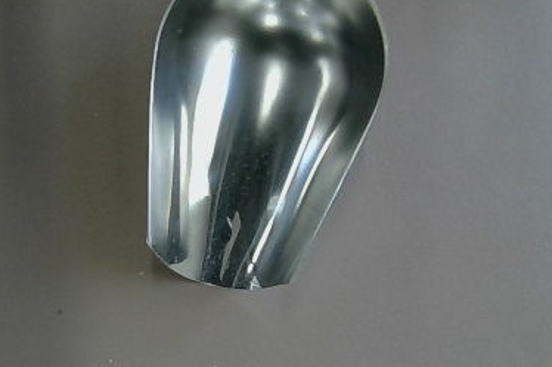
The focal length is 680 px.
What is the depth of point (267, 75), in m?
0.299
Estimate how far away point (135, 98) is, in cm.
32.0
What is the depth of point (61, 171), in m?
0.321
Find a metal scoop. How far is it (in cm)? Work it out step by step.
Pixel: (261, 127)
Edge pixels: (150, 108), (374, 116)
Size in pixels = √((374 − 150)² + (116 − 108)²) = 224 px
True size ≈ 9.7 cm
Depth = focal length × true size ÷ size in pixels = 680 × 9.7 ÷ 224 = 29.4 cm
